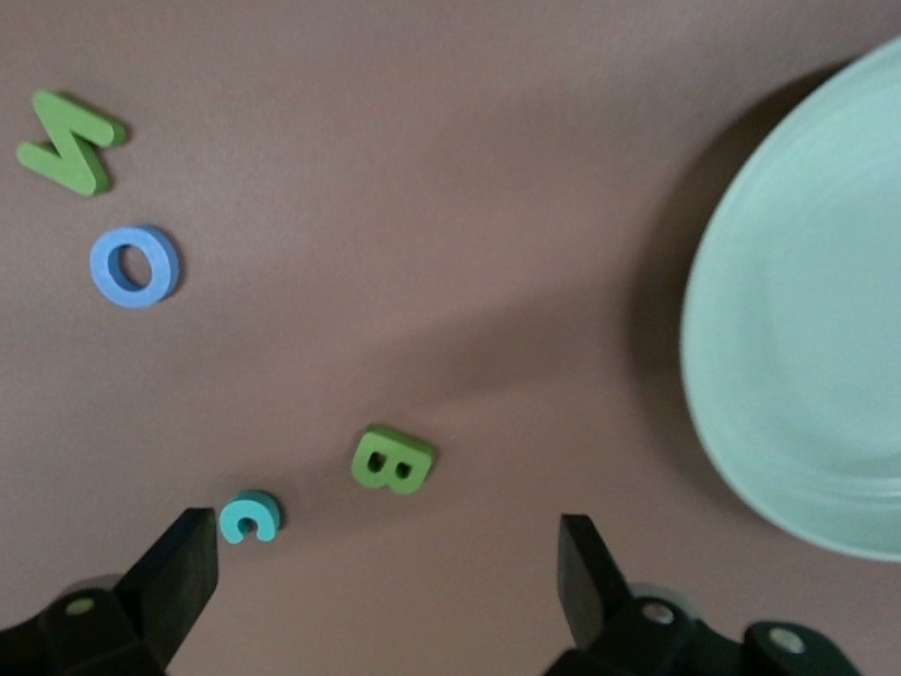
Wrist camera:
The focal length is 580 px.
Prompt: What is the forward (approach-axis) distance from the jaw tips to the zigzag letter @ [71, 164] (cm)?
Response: ~6.5 cm

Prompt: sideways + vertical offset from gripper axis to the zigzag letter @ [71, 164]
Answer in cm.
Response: left 12.4 cm, up 11.7 cm

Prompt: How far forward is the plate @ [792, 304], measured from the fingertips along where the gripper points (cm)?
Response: ~6.7 cm

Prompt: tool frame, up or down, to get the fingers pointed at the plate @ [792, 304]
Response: up

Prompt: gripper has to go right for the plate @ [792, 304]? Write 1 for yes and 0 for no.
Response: 1

